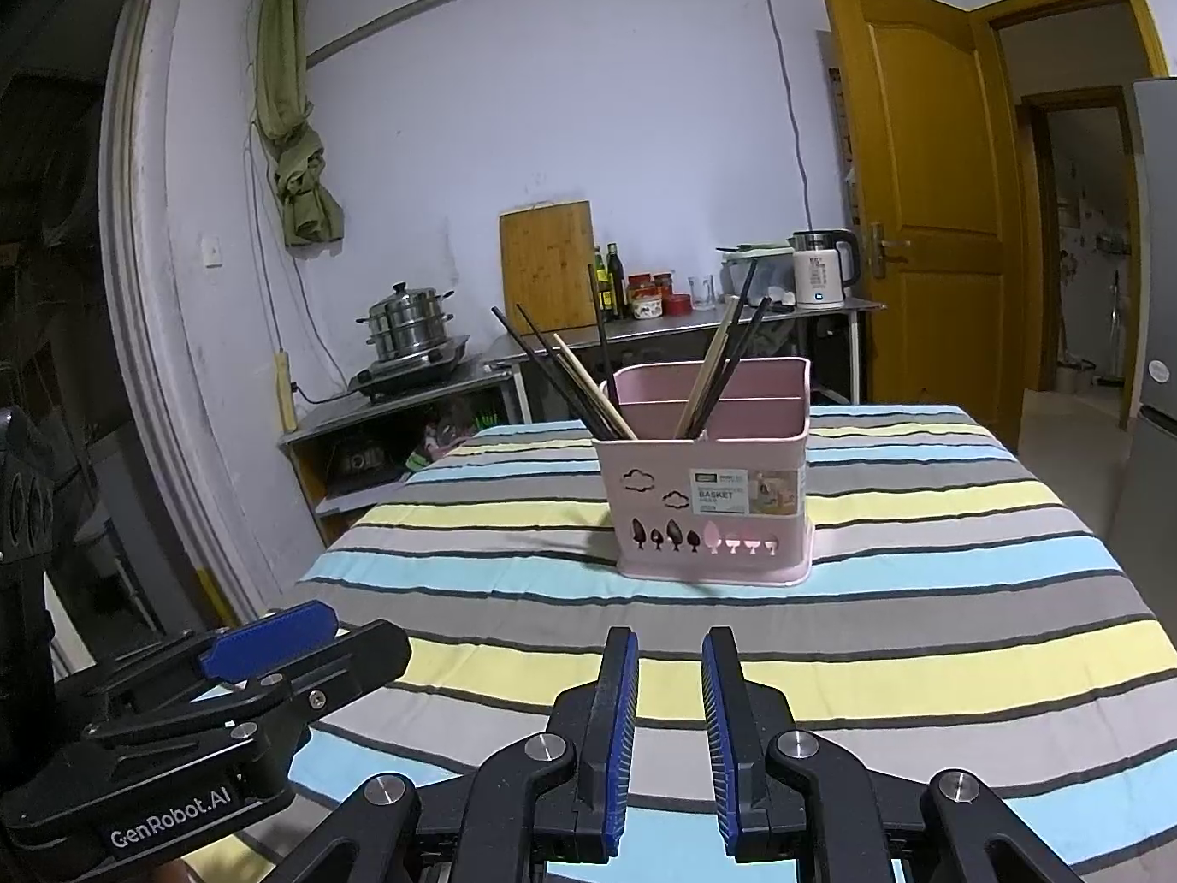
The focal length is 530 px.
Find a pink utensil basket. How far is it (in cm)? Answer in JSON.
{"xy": [713, 507], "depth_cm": 35.3}
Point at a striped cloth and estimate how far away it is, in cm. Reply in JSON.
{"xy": [961, 624], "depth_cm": 29.0}
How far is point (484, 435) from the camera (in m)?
0.814
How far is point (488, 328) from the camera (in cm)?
166.9
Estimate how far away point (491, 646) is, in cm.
34.1
